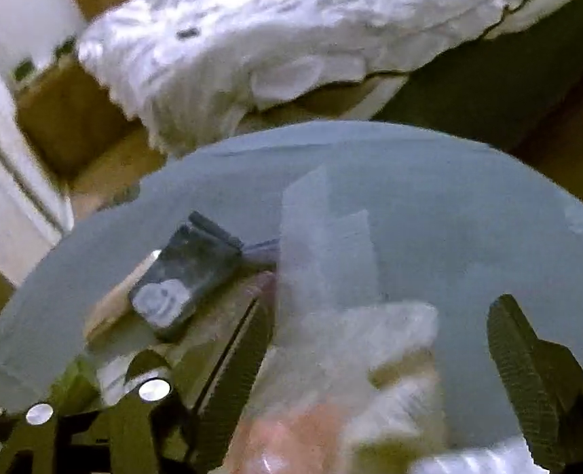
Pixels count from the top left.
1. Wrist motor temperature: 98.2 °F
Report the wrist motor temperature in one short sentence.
The wrist motor temperature is 98.2 °F.
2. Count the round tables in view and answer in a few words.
One round table
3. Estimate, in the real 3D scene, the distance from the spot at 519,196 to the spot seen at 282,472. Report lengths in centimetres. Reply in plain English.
roughly 20.1 centimeters
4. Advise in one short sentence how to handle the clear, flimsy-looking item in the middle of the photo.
Grip it gently by an edge so that it doesn't crumple or tear.
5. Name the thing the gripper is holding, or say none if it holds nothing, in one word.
None
